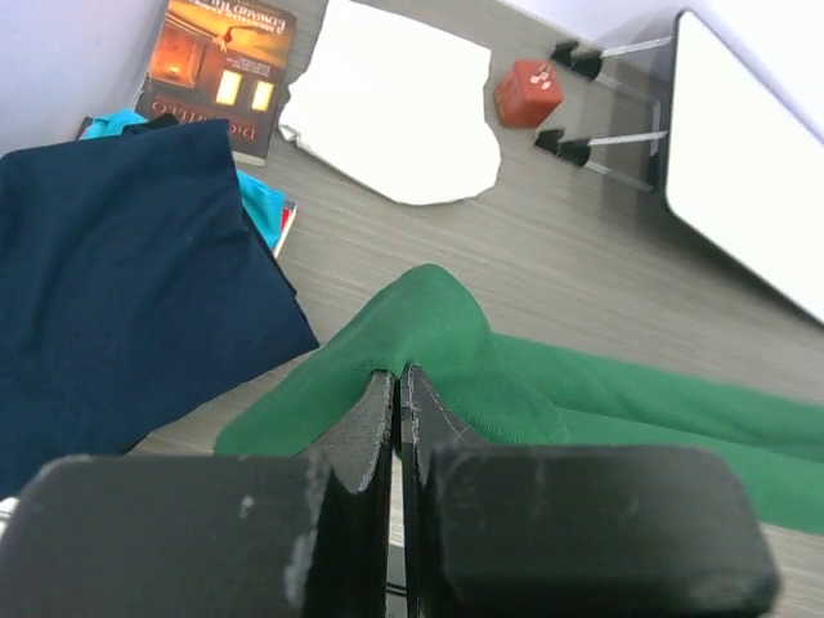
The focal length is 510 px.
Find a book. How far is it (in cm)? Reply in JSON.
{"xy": [219, 63], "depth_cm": 53.3}
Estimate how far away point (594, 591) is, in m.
0.029
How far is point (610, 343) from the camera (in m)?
0.591
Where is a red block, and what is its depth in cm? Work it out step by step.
Position in the image: (528, 93)
Endpoints: (495, 93), (561, 93)
Apparent size = 561 - 495 = 66 px
Physical size: about 8.2 cm
Distance from the camera = focal length * physical size / apparent size = 510 * 8.2 / 66 = 63.4 cm
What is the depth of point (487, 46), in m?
0.662
